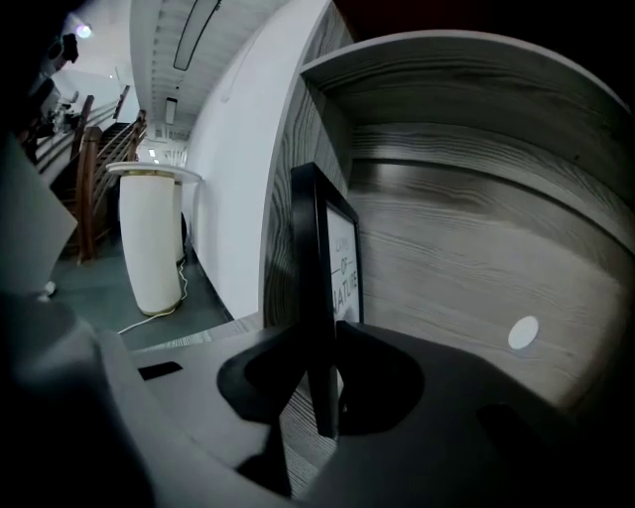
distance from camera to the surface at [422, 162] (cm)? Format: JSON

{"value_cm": 15.1}

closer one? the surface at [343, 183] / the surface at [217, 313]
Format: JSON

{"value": "surface at [343, 183]"}

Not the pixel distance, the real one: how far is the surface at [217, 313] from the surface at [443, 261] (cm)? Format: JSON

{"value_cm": 103.5}

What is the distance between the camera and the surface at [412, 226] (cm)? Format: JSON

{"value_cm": 17.5}

